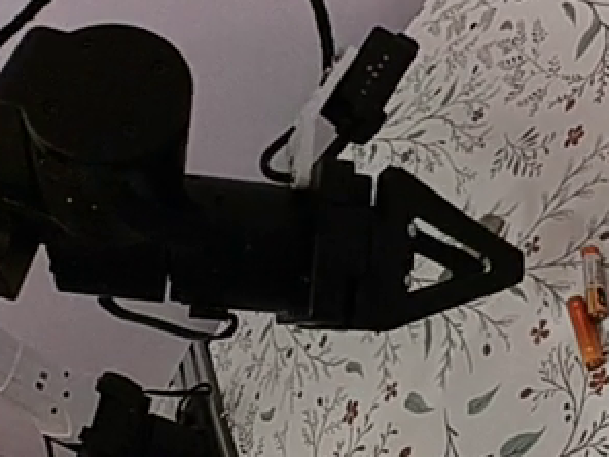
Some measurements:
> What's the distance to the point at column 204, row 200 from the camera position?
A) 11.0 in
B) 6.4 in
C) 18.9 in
A
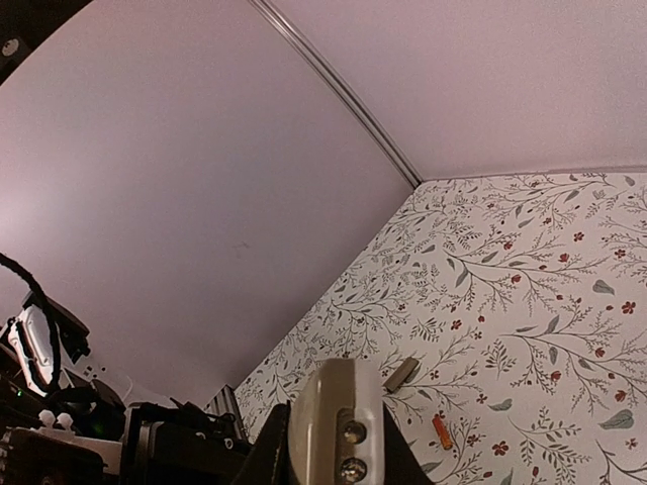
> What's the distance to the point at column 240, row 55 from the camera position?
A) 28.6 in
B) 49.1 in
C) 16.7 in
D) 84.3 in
A
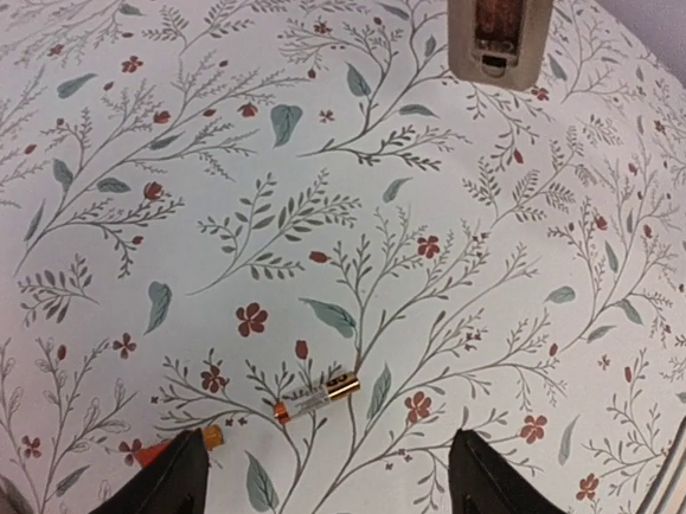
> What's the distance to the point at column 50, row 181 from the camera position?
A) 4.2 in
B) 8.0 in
B
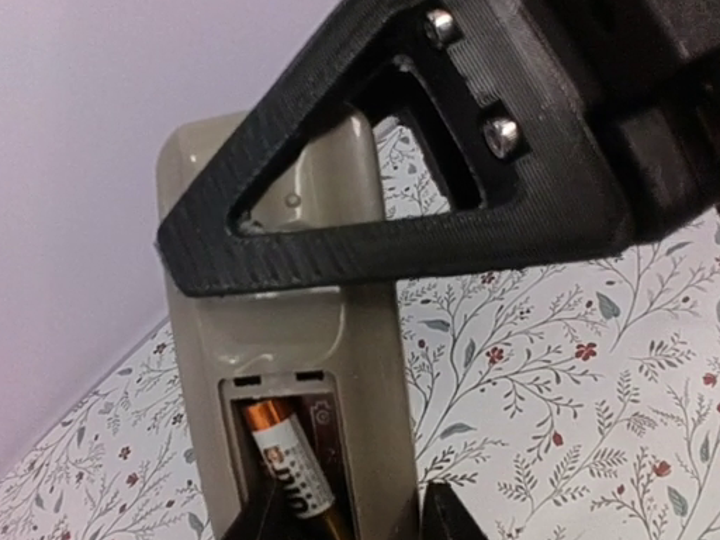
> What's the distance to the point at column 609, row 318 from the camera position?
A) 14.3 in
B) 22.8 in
A
